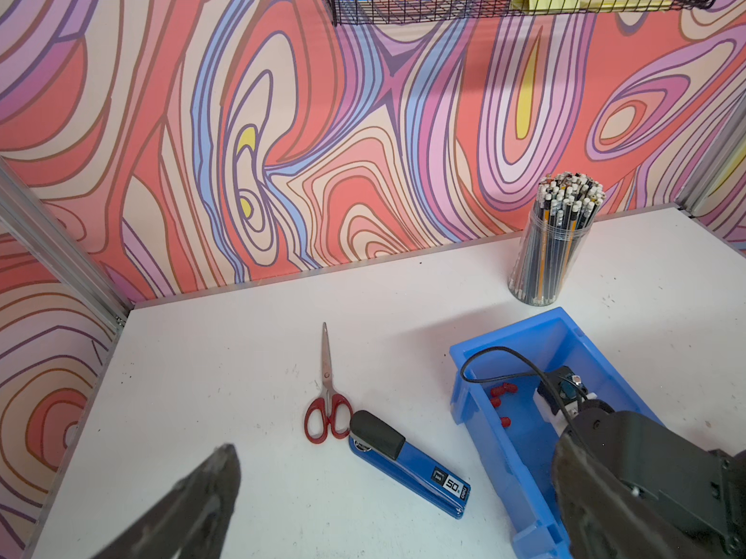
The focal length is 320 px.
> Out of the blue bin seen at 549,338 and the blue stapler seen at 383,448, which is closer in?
the blue stapler
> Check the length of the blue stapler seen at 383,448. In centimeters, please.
around 14.4 cm
